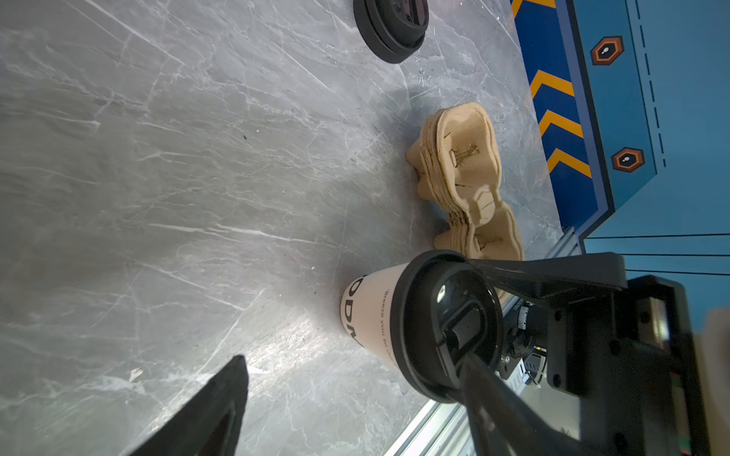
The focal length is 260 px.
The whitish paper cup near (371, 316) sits 9.0 centimetres from the gripper's fingertips.
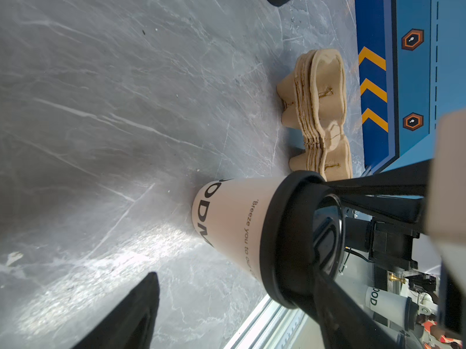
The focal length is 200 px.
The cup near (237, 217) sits 4.8 centimetres from the gripper's fingertips.
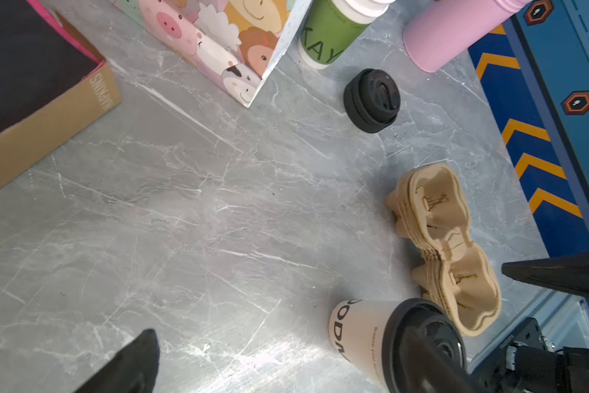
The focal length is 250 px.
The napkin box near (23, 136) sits 24.7 centimetres from the gripper's fingertips.
